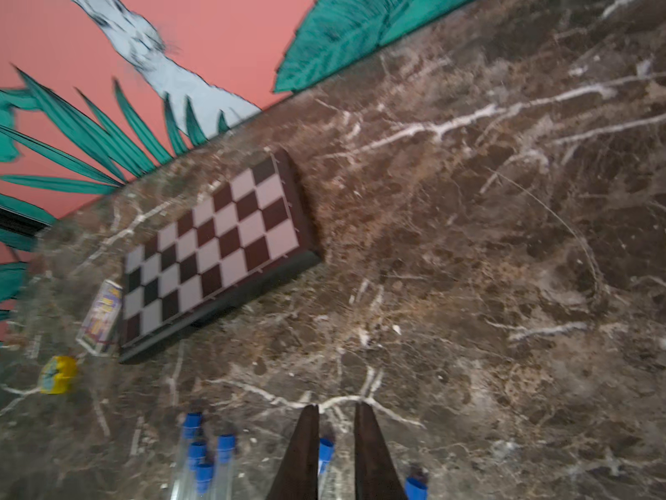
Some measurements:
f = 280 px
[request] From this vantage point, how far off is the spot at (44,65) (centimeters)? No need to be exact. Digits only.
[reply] 37
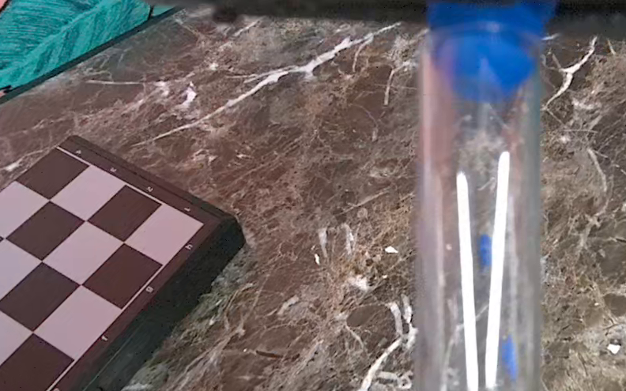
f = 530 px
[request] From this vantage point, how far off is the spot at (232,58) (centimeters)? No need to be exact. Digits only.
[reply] 52
